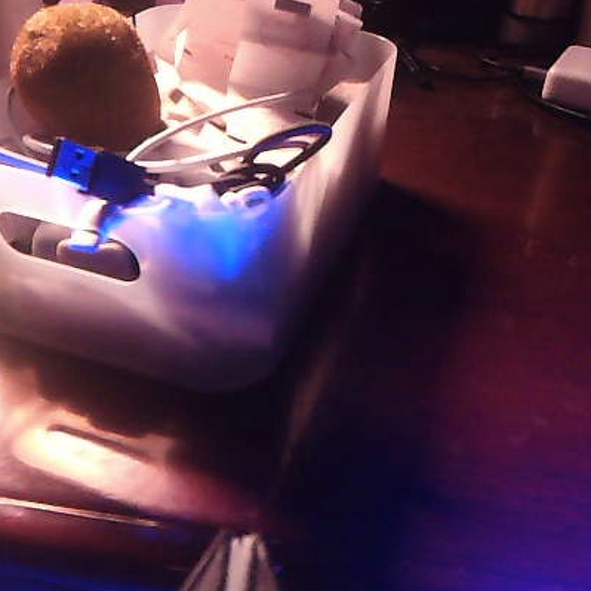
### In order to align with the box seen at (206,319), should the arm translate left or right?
Left

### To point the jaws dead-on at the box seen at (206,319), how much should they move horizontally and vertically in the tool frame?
Left by 1.1 inches and down by 2.2 inches

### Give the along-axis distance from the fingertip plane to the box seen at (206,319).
5.7 inches

